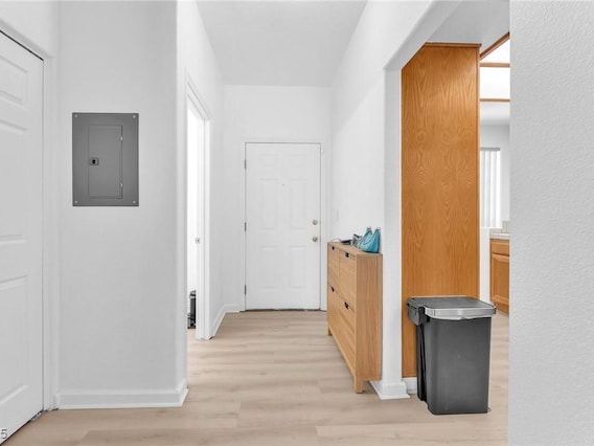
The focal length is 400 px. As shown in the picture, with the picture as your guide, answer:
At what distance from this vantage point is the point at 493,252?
4.85m

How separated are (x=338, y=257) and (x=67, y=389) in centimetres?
203

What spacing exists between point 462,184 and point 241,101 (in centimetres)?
293

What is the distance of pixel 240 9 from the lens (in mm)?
3059

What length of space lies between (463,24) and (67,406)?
3.28 metres

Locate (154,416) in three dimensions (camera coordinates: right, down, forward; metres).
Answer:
(-0.81, 1.09, 2.22)

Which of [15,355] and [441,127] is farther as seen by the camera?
[441,127]

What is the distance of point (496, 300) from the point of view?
4.79 m

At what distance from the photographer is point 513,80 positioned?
127 centimetres

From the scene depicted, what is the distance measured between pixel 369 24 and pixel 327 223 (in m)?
2.37

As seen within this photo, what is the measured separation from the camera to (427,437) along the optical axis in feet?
6.73

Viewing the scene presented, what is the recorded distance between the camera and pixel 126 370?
234cm

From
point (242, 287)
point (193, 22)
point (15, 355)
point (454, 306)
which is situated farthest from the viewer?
point (242, 287)

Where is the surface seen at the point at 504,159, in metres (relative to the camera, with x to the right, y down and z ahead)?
(3.00, -0.92, 5.86)

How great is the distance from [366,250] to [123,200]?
156 centimetres

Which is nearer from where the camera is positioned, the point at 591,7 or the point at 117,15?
the point at 591,7

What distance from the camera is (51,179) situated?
2.27 m

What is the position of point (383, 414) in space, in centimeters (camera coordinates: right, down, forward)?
(49, 109, 228)

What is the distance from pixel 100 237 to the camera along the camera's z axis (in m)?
2.33

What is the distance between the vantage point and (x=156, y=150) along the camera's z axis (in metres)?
2.36

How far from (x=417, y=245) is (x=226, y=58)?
105 inches

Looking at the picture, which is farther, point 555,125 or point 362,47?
point 362,47

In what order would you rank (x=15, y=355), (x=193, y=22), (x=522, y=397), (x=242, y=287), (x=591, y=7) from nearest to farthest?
(x=591, y=7) < (x=522, y=397) < (x=15, y=355) < (x=193, y=22) < (x=242, y=287)
